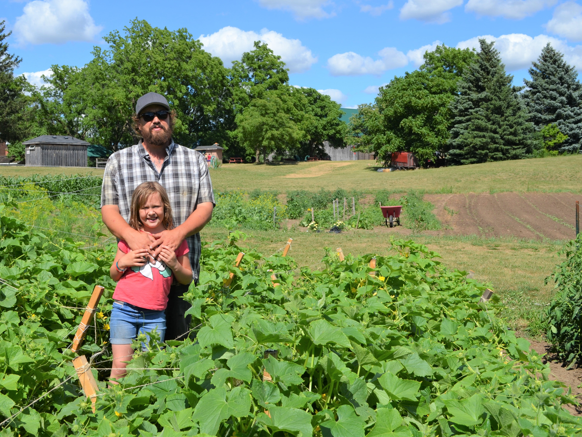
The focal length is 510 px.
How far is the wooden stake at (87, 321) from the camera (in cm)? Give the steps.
Opposite edges: (100, 285), (73, 351)
Physical span ≈ 36.6 cm
Apparent span = √((100 − 73)² + (351 − 285)²) = 71 px
Distance = focal length × physical span ÷ apparent span = 510 × 36.6 ÷ 71 = 262.9 cm
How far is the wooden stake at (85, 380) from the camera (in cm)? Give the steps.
Opposite edges: (75, 357), (95, 409)
Physical span ≈ 24.5 cm
Apparent span = √((95 − 75)² + (409 − 357)²) = 56 px
Distance = focal length × physical span ÷ apparent span = 510 × 24.5 ÷ 56 = 223.1 cm
